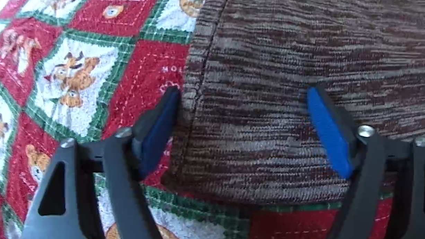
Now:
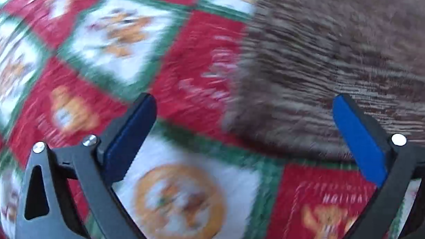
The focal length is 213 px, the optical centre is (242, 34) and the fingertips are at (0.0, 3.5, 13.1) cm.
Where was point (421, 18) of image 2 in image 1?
out of view
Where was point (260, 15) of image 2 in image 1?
[200, 37]
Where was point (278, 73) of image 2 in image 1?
[231, 109]
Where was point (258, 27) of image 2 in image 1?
[199, 55]
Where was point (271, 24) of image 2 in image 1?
[215, 46]
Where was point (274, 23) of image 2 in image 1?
[220, 45]
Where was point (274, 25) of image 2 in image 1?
[221, 48]
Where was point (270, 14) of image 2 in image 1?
[214, 33]
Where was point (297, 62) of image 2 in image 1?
[254, 91]
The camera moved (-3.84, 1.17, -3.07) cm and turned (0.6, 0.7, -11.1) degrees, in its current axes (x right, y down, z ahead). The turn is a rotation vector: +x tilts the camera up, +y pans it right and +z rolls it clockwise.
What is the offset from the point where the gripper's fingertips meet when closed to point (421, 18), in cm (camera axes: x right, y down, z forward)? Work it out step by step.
Same point in image 1: out of view, so can't triangulate
Estimated depth ≈ 20.7 cm
Right of the camera ≈ 23.8 cm
Down from the camera ≈ -2.2 cm
Offset = (right, down, depth) - fingertips = (23.8, -2.2, 20.7) - (0.0, 3.5, 13.1) = (23.8, -5.7, 7.6) cm
Between the fingers? no
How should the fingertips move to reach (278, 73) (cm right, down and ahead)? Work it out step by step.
Same point in image 1: (231, 109)
Lens distortion: small
With the camera's turn undone = (231, 109) rotated by (-0.6, -0.7, 11.1) degrees = (214, 108)
Disparity in x = 214 - 278 = -64 px
Pixels from centre = 214 - 242 = -28 px
Depth = (focal length * move right - pixels from centre * move ahead) / disparity = (213 * (-3.84) - (-28) * (-3.07)) / (-64) = (-817.92 - 85.96) / (-64) = -903.88 / (-64) = 14.1 cm
Right of the camera = (x - centre x) * depth / focal length = (278 - 242) * 14.1 / 213 = 2.4 cm
Down from the camera = (y - centre y) * depth / focal length = (73 - 34) * 14.1 / 213 = 2.6 cm
Offset = (right, down, depth) - fingertips = (2.4, 2.6, 14.1) - (0.0, 3.5, 13.1) = (2.4, -0.9, 1.0) cm
Between the fingers? maybe
